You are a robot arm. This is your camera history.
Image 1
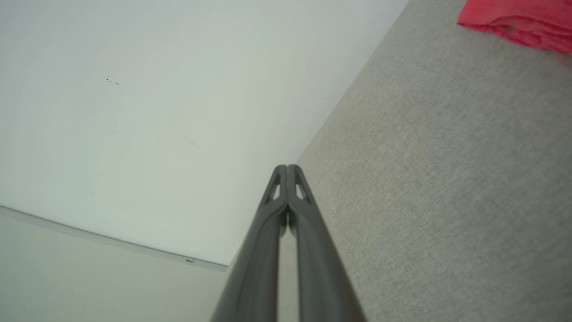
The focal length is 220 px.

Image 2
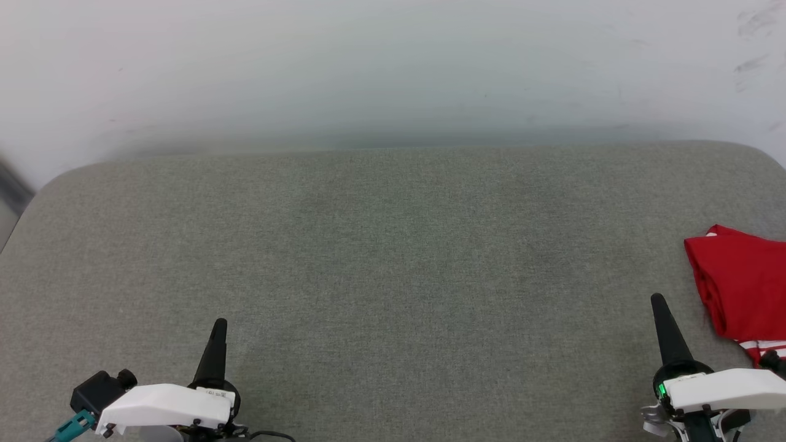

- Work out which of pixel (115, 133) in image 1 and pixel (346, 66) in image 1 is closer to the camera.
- Pixel (346, 66) in image 1 is nearer the lens.
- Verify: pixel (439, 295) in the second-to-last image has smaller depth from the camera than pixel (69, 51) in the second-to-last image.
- yes
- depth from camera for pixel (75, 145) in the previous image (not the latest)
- 64.6 centimetres from the camera.
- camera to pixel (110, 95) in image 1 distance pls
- Maybe 60.3 centimetres.
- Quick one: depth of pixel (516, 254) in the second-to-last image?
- Estimated at 11.3 centimetres.
